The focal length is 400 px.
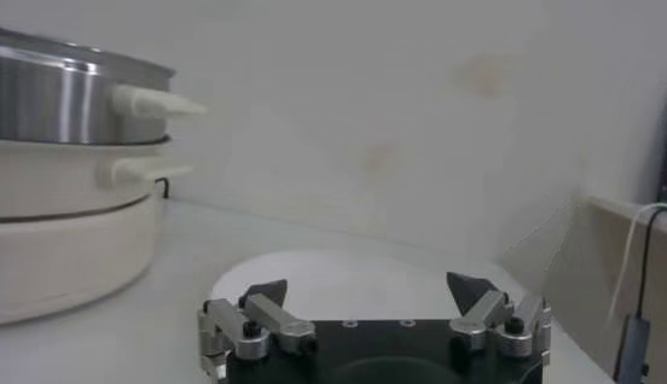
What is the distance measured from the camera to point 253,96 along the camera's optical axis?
709 millimetres

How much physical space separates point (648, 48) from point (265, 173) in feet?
2.336

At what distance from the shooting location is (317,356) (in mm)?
144

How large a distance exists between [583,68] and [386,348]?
0.730 meters

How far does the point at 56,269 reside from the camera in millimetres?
328

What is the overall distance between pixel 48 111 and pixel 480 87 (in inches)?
24.46

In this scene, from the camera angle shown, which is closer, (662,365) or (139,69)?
(139,69)

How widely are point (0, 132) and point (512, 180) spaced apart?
2.312 feet

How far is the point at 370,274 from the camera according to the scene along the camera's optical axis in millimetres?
519

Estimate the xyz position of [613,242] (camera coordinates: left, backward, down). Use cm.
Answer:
(-51.4, -70.2, 9.2)

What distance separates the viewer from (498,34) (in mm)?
672

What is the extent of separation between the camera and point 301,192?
0.730 metres

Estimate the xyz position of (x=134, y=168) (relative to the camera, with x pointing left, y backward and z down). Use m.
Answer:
(0.168, -0.343, -0.020)

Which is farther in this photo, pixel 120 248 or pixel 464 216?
pixel 464 216

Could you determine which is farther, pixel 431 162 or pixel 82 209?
pixel 431 162

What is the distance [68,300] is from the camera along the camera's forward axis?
0.344 m

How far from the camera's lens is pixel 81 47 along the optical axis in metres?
0.306
